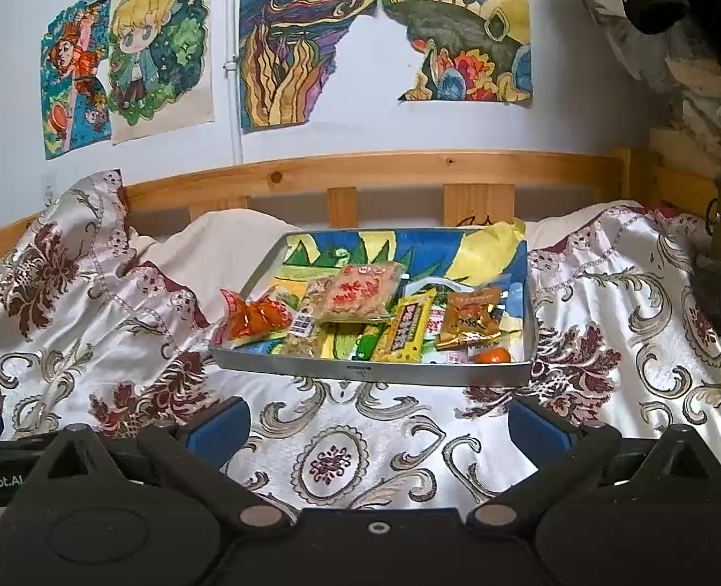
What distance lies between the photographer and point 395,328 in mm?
416

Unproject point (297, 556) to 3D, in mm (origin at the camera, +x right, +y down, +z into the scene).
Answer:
(-9, 36, 46)

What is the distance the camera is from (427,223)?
662 mm

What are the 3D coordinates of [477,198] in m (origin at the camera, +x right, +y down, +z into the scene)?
(0.188, -0.153, 0.617)

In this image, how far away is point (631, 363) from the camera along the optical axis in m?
0.31

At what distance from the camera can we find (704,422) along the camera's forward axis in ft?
0.72

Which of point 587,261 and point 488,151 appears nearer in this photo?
point 587,261

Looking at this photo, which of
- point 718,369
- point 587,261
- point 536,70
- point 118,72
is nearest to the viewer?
point 718,369

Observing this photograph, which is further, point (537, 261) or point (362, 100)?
point (362, 100)

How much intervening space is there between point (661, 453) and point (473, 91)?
0.68 metres

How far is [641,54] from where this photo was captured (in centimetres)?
38.2

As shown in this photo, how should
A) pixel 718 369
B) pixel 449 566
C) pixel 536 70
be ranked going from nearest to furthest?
1. pixel 449 566
2. pixel 718 369
3. pixel 536 70

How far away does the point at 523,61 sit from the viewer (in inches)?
22.65

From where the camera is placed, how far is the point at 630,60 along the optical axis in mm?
439

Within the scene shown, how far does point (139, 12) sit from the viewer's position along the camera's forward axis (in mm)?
582

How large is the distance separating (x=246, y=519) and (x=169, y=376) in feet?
1.30

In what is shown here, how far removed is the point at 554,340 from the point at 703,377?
0.550 ft

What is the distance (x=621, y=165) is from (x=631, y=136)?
0.10 m

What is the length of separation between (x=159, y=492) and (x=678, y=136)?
727mm

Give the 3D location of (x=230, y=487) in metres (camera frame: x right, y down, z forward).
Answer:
(-0.024, 0.034, 0.063)

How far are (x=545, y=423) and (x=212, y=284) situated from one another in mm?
549

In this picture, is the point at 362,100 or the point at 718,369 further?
the point at 362,100

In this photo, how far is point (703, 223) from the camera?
13.85 inches
